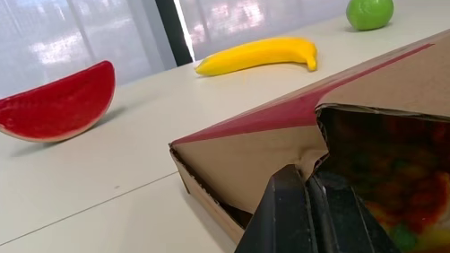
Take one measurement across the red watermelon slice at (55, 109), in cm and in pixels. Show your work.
Real span ≈ 6.5 cm
Endpoints: (46, 84), (65, 138)
Apparent span = √((65 - 46)² + (138 - 84)²) = 57 px
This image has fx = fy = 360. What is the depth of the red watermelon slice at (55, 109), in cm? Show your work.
Depth = focal length · real span / apparent span = 360 · 6.5 / 57 = 41.1 cm
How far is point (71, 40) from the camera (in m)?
0.728
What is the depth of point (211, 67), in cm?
53.6
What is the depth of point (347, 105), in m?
0.079
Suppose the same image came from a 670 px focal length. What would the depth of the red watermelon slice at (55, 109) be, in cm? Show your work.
Depth = focal length · real span / apparent span = 670 · 6.5 / 57 = 76.4 cm
